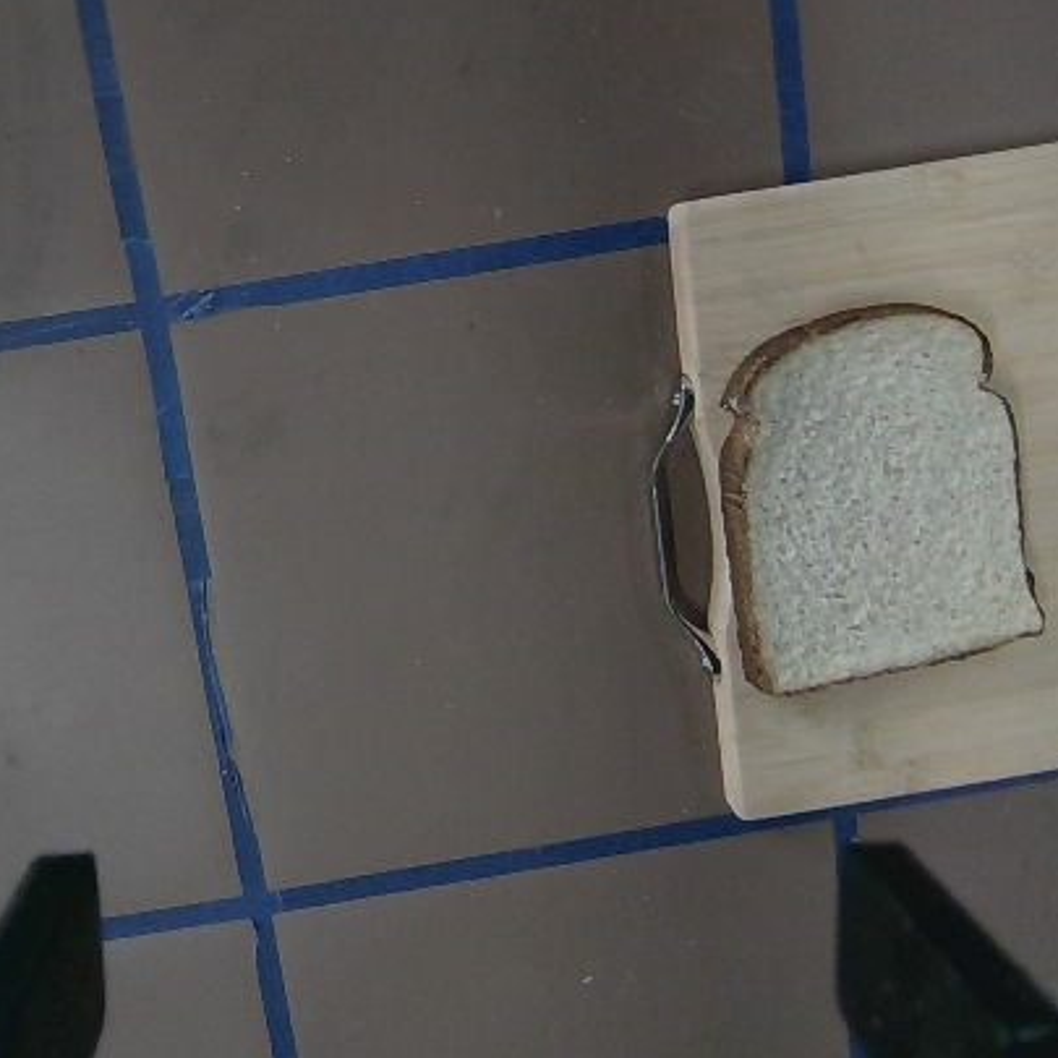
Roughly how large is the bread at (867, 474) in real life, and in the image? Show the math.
True size ≈ 13.5 cm
Edge pixels: (844, 311), (896, 670)
Size in the image = sqrt((896 - 844)^2 + (670 - 311)^2) = 363 px
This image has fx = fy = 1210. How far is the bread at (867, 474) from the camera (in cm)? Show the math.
Distance = focal length * true size / size in the image = 1210 * 13.5 / 363 = 45.0 cm
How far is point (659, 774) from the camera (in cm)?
48.0
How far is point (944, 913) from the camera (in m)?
0.125
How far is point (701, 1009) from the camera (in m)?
0.501
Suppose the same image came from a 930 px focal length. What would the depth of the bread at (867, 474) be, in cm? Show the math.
Distance = focal length * true size / size in the image = 930 * 13.5 / 363 = 34.6 cm
